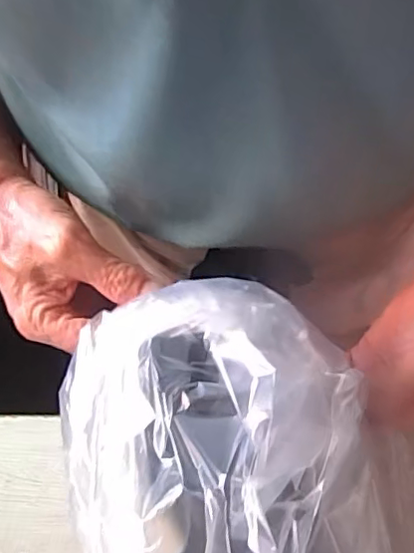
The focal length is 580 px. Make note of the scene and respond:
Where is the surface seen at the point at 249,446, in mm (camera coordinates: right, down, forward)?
(17, 71, 232)

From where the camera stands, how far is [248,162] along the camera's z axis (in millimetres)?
282

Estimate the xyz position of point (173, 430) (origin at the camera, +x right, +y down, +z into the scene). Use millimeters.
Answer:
(-15, 71, 257)

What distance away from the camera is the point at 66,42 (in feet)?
0.868

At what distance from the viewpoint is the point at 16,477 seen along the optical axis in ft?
1.672

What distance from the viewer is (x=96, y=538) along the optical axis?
0.899 feet

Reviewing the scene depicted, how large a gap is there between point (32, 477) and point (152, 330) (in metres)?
0.287

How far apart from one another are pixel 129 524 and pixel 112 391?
69mm

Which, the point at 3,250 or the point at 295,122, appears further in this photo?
the point at 3,250

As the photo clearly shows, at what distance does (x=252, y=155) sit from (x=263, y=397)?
10.8 cm

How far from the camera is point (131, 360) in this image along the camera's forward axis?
29.9 cm

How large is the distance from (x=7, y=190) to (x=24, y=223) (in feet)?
0.080

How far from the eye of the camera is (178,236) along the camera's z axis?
1.199 ft

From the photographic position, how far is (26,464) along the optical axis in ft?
1.681

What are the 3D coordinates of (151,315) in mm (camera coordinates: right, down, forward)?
(-27, 22, 304)

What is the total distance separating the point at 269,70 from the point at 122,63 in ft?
0.188

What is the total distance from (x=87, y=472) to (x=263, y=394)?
0.362 ft

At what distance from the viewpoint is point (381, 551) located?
246 mm

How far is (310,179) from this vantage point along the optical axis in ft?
0.991
